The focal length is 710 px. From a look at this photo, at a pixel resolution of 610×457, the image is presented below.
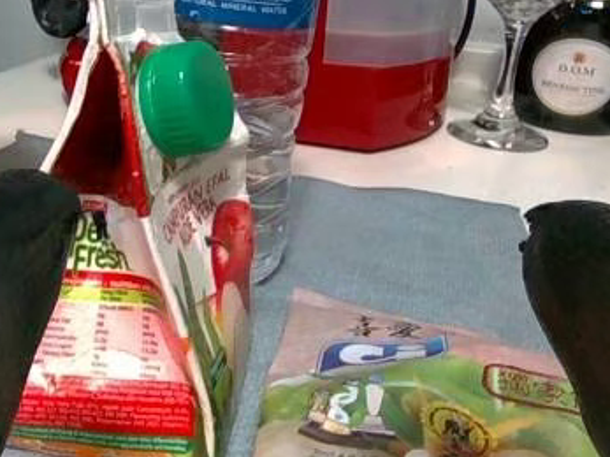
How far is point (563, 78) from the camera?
1.589ft

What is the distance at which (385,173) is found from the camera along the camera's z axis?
1.330ft

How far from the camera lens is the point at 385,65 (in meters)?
0.414

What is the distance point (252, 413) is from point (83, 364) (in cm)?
4.8

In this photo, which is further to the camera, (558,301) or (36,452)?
(36,452)

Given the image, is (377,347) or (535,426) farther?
(377,347)

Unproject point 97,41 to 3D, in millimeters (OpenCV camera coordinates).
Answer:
(-44, -40, 145)

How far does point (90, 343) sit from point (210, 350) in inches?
1.16

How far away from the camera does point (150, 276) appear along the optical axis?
6.63 inches

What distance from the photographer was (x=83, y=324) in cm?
17.5

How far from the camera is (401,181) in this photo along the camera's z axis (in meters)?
0.392

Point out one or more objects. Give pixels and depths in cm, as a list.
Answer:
- small juice carton [148, 261]: 16.6 cm
- frozen-food bag [431, 454]: 15.6 cm

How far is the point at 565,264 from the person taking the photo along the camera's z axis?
93 millimetres

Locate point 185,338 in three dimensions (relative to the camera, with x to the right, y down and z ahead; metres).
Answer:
(-0.028, 0.025, 0.165)

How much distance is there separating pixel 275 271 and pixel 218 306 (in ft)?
0.286

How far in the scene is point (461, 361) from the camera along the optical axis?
0.618ft

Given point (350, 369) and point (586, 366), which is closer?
point (586, 366)
